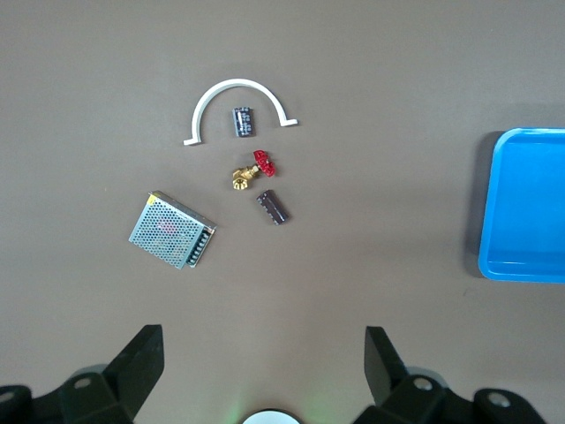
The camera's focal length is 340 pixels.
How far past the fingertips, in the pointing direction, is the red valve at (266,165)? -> 42.3 centimeters
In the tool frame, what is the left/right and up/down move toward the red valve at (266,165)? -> 2.3 centimeters to the left / 11.0 centimeters up
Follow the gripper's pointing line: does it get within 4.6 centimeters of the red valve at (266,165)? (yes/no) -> no
